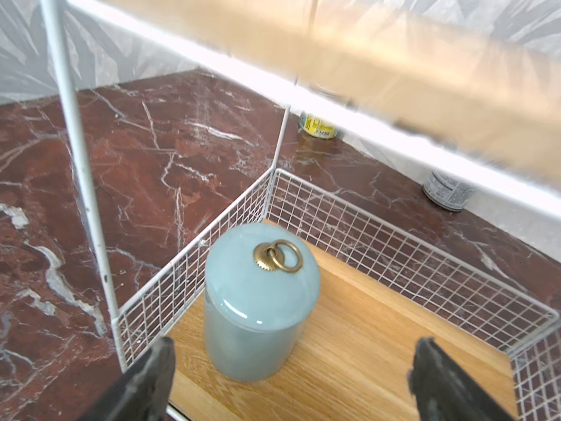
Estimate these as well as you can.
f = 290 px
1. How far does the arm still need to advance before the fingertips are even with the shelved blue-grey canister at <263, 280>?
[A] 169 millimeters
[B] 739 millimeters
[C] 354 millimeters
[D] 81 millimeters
D
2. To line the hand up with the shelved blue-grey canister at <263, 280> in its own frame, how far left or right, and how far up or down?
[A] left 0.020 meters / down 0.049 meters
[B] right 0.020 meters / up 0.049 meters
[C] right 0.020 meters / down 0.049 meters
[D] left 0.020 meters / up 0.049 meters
A
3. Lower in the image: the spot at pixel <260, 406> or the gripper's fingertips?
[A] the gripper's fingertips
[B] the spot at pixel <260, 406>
B
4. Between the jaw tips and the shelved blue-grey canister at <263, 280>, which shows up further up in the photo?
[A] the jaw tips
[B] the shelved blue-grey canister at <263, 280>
B
